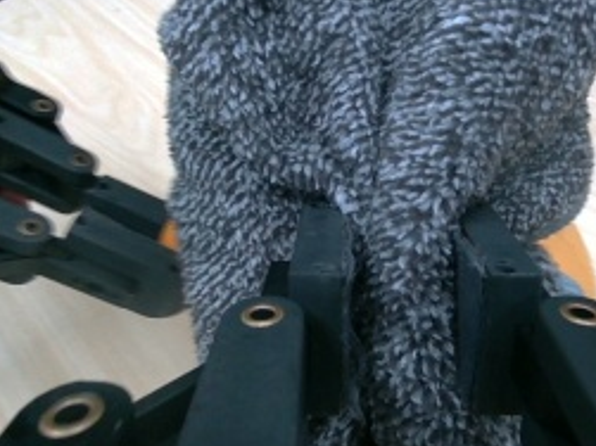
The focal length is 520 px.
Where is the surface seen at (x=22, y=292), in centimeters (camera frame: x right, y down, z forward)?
(-13.4, 3.4, 26.8)

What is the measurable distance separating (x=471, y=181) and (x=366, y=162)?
0.058 ft

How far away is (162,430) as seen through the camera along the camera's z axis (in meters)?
0.069

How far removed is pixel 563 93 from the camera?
0.266 feet

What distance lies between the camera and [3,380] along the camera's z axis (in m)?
0.243

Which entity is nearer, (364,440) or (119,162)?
(364,440)

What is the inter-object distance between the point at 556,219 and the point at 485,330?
5.8 cm

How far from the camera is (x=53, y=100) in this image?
0.173 m

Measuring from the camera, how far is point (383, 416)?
84mm

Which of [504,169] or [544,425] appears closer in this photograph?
[544,425]

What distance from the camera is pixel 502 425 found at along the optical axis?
0.083 m

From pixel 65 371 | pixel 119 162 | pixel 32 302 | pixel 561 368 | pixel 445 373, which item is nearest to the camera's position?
pixel 561 368

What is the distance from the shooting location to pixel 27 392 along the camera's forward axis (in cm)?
23.8

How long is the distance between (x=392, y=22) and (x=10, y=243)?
11.3 centimetres

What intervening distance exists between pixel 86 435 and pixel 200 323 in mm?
39

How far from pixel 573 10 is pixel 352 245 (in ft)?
0.171

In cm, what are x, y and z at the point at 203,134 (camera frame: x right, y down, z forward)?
(-1.6, -1.6, 9.2)

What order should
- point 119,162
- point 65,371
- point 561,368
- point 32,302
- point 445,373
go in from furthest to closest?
1. point 119,162
2. point 32,302
3. point 65,371
4. point 445,373
5. point 561,368

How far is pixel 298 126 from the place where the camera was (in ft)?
0.292

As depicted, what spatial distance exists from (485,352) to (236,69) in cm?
5.9

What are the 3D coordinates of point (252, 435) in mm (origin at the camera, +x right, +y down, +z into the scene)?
(-4, 21, 52)

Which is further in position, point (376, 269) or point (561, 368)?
point (376, 269)

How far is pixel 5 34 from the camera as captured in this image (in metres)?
0.400
